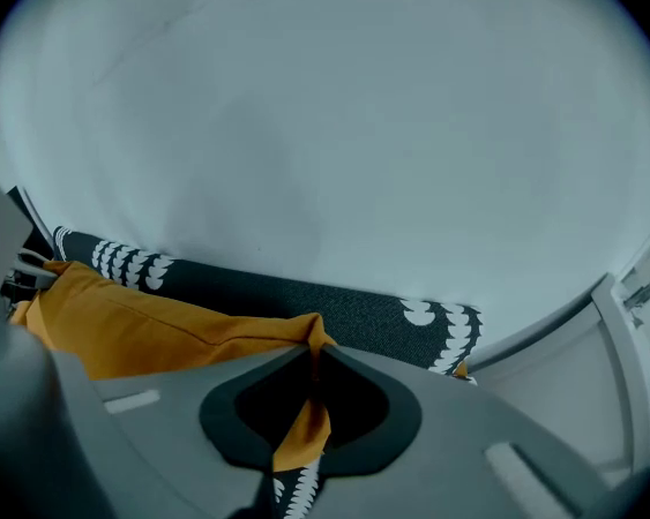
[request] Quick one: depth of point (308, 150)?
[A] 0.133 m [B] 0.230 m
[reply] [A] 0.133 m
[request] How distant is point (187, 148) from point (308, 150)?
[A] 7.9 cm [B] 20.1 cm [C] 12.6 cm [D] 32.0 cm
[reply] [C] 12.6 cm
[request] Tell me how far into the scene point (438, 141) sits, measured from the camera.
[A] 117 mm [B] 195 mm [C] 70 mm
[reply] [A] 117 mm
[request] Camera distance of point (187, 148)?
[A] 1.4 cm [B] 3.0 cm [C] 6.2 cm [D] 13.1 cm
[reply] [D] 13.1 cm
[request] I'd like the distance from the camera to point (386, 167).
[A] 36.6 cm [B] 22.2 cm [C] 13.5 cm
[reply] [C] 13.5 cm
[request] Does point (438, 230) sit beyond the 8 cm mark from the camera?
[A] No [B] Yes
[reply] [B] Yes
